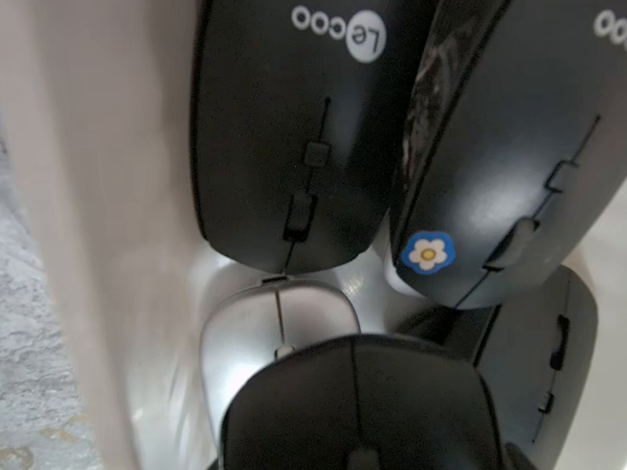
Q: Depth of the mouse at 569,25 from the viewer, in cm? Leave out the unit.
A: 6.8
Q: How wide do my fingers need to spread to hold the small blue flower sticker at 430,250, in cm? Leave out the unit.
A: 1.3
Q: Work out how far the mouse at 569,25 is from the small blue flower sticker at 430,250. I need it in cm. Leave out the unit.
A: 5.0
